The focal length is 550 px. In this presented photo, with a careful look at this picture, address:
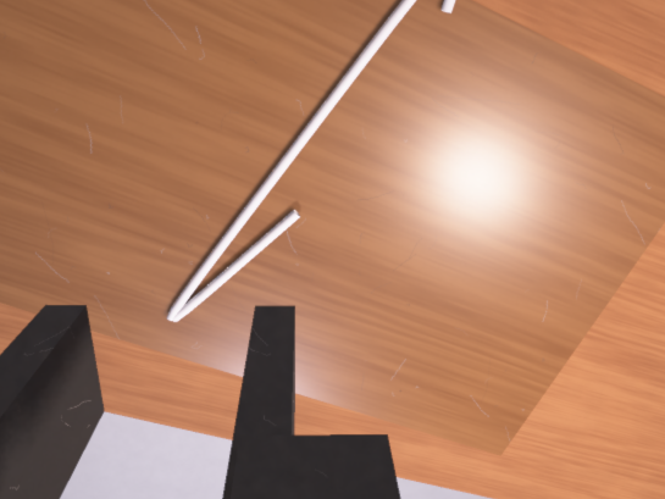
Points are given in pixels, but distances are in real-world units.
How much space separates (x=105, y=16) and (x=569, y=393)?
17.86 inches

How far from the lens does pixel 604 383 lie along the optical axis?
0.472 metres

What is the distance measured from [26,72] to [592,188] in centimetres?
38.8

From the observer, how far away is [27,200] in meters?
0.371

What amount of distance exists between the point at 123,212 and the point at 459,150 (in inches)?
9.32

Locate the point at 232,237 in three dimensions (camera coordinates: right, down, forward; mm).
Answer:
(-71, -9, 387)

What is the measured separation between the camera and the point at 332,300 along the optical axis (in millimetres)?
420

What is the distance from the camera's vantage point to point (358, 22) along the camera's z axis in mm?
344

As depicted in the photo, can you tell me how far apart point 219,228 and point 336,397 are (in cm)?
17.5

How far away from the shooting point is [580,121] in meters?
0.379

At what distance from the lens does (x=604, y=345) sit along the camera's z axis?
1.496ft

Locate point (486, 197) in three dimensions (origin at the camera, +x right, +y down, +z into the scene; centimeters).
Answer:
(11.0, -3.7, 39.6)

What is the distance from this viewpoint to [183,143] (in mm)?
364

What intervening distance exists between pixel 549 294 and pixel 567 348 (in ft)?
0.184

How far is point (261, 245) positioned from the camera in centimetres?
39.0

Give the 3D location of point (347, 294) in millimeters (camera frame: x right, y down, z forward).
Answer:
(11, 35, 419)

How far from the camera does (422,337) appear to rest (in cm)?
43.9

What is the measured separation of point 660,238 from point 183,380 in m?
0.386
